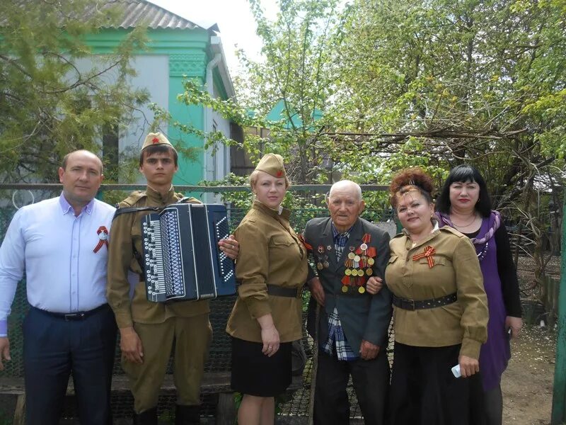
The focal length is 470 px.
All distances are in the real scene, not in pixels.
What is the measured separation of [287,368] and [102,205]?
1.55 meters

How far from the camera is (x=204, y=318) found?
2.95m

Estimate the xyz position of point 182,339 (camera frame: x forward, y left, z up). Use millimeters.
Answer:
(2859, 609, -773)

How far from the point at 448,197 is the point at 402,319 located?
879 mm

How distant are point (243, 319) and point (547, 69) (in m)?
6.08

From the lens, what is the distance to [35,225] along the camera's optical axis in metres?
2.77

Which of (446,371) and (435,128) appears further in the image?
(435,128)

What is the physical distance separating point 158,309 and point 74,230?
69cm

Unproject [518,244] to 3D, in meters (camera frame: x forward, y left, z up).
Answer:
(8.06, -4.04, -0.54)

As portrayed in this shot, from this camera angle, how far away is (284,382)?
289 cm

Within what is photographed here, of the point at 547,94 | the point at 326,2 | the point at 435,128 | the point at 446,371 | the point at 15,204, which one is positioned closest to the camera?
the point at 446,371

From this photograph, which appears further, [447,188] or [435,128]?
[435,128]

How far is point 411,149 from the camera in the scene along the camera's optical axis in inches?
214

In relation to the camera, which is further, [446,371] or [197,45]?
[197,45]

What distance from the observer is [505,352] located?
2.94m

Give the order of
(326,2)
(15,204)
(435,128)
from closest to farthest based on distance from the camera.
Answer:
(15,204)
(326,2)
(435,128)

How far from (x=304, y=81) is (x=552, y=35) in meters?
4.29

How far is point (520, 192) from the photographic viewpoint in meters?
8.25

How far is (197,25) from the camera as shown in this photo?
8.17 metres

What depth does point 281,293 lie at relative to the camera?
286 cm

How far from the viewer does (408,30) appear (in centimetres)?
1284

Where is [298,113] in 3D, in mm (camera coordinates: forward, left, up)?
(5512, -187, 1158)

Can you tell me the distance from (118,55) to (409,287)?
4.71 meters
